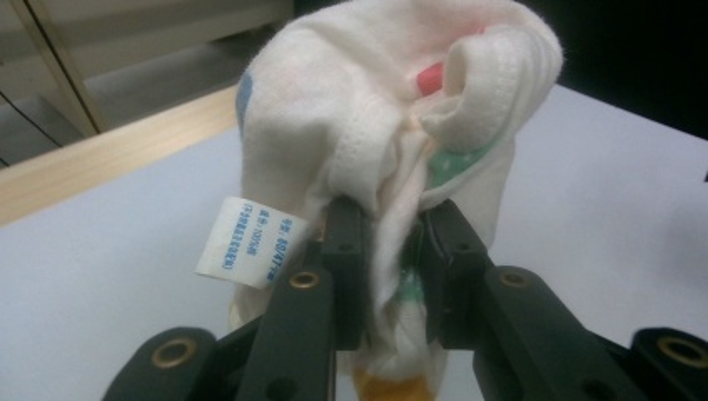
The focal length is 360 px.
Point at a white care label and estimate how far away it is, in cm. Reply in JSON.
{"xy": [251, 243], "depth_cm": 9.1}
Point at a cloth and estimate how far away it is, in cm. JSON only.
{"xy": [376, 107], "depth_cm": 8.9}
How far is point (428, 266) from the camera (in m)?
0.085
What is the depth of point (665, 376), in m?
0.050
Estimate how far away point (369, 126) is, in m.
0.087
